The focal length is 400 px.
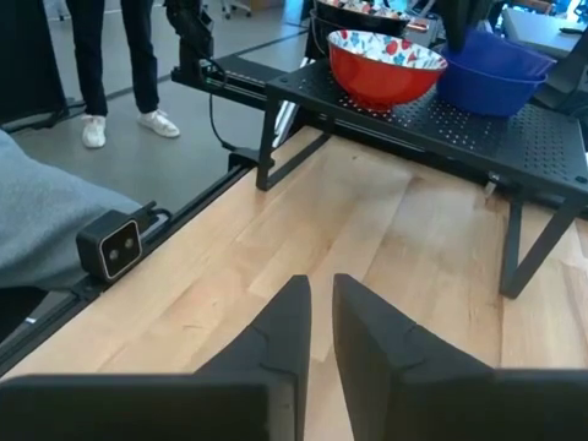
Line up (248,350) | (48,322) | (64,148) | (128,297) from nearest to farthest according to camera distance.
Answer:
(248,350) → (48,322) → (128,297) → (64,148)

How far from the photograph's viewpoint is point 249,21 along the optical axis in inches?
166.10

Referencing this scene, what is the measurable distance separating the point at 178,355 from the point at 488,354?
26.9 cm

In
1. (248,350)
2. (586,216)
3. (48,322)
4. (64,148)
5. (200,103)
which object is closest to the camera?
(248,350)

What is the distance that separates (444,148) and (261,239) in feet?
0.67

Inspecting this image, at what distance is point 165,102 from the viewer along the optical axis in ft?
8.88

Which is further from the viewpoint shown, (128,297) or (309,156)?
(309,156)

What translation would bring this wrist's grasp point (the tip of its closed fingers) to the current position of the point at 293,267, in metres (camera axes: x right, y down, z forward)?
(-0.009, 0.029, 0.299)

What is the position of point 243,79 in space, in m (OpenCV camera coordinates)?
(-0.094, -0.261, 0.738)

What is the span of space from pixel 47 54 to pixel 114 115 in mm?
465

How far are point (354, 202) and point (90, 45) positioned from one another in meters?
2.03

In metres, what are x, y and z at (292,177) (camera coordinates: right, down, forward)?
(-0.003, -0.059, 0.547)

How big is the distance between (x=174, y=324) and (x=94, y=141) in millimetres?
2105

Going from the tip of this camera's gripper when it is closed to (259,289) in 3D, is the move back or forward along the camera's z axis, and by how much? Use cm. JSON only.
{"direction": "forward", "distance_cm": 26.8}

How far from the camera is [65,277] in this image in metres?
0.61

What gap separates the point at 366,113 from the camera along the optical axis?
1.319ft

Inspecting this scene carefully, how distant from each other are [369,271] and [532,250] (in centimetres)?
15.4

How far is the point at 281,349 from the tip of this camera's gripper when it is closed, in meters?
0.05

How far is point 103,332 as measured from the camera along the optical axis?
31.6 cm

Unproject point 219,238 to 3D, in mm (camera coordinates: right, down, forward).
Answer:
(-79, 19, 426)

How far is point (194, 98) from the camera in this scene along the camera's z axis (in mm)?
2833

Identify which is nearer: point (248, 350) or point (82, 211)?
point (248, 350)

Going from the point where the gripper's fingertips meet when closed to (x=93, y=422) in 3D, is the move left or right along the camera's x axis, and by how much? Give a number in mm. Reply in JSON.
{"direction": "left", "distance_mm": 26}

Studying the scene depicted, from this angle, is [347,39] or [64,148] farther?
[64,148]

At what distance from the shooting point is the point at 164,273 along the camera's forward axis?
37.5 cm

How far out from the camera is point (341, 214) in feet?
1.62

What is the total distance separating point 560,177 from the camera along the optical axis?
1.151 feet
